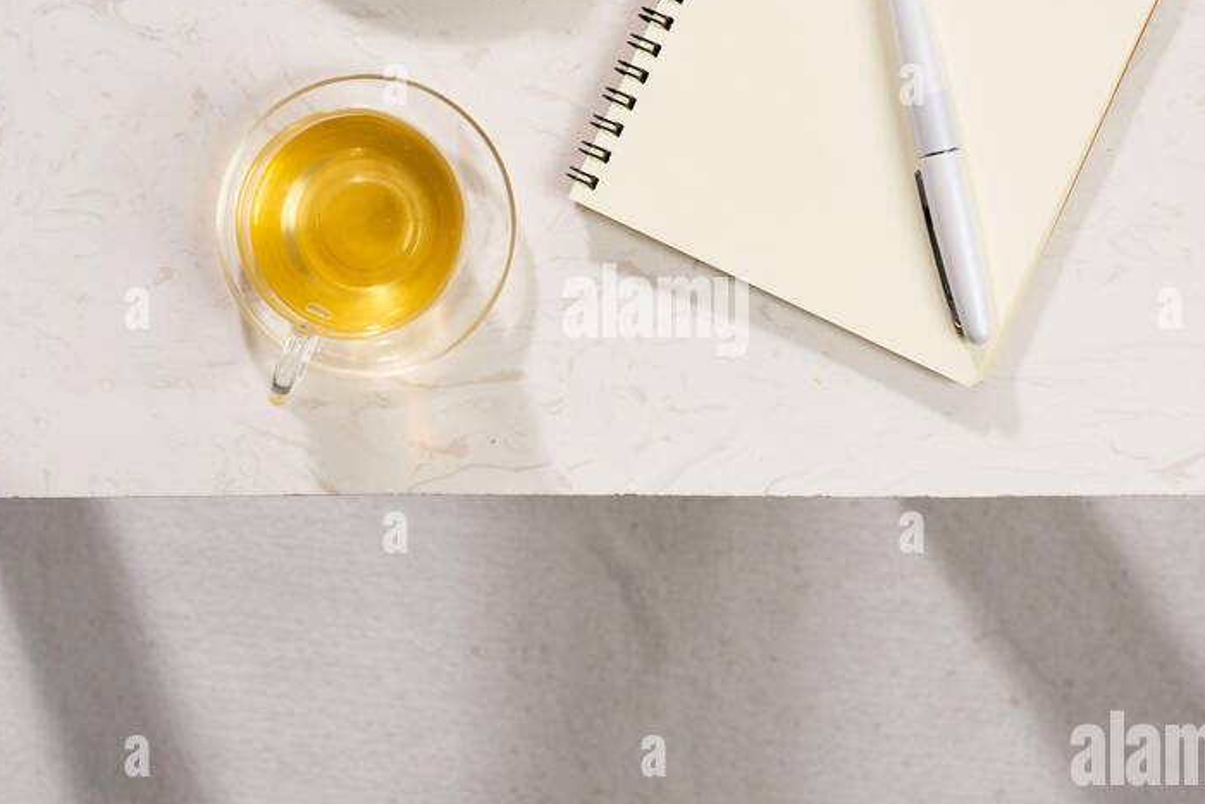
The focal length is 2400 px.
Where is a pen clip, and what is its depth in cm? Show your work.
Position in the image: (937, 250)
Endpoints: (916, 167), (961, 336)
Size in pixels = sqrt((961 - 916)^2 + (336 - 167)^2) = 175 px
Physical size ≈ 5.3 cm
Depth = focal length * physical size / size in pixels = 2400 * 5.3 / 175 = 72.7 cm
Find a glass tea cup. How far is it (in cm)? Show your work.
Position in the image: (364, 228)
Endpoints: (281, 403), (429, 88)
Size in pixels = sqrt((429 - 281)^2 + (403 - 88)^2) = 348 px
Physical size ≈ 10.4 cm
Depth = focal length * physical size / size in pixels = 2400 * 10.4 / 348 = 71.7 cm
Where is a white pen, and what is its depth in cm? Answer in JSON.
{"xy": [932, 129], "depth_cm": 72.0}
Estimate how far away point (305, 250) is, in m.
0.723
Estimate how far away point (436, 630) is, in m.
0.746
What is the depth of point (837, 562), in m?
0.745
